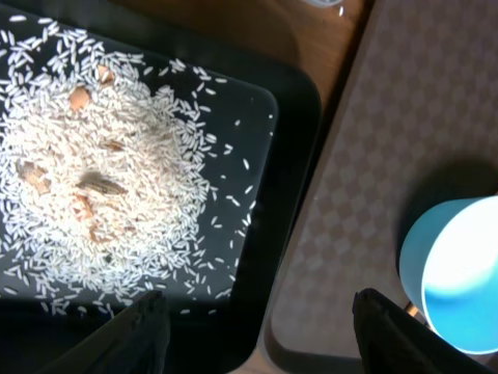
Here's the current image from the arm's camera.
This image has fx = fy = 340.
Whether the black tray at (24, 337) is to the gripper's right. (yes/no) no
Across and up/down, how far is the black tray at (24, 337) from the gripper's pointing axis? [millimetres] left 133 and down 88
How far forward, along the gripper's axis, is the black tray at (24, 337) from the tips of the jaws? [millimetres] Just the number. 62
